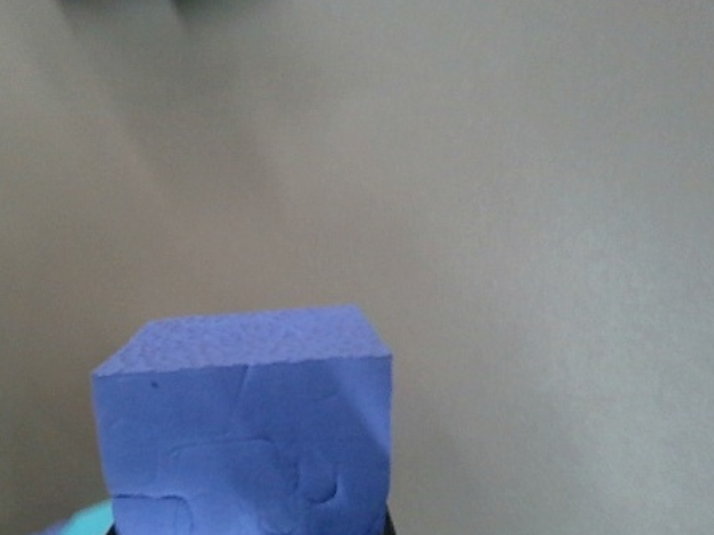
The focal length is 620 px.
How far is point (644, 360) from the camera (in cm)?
34.6
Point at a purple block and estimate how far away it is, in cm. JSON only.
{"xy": [244, 424], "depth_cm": 12.1}
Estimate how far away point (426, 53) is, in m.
0.313
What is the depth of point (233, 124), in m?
0.343
